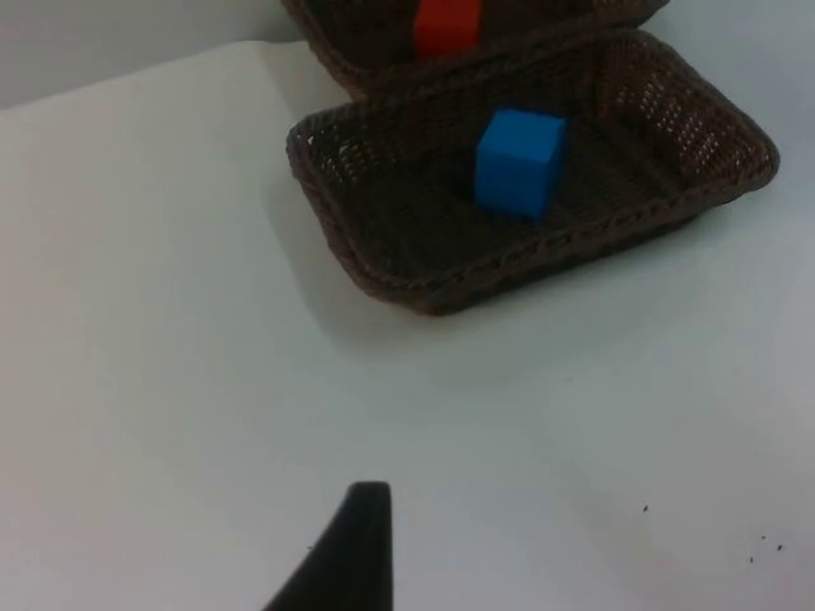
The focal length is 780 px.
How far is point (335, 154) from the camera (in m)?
0.56
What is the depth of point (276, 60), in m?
0.72
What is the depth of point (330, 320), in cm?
51.6
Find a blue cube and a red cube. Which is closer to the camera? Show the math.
Blue cube: pixel (518, 158), depth: about 51.5 cm
Red cube: pixel (446, 28), depth: about 61.4 cm
Comparison: 51.5 < 61.4
Answer: blue cube
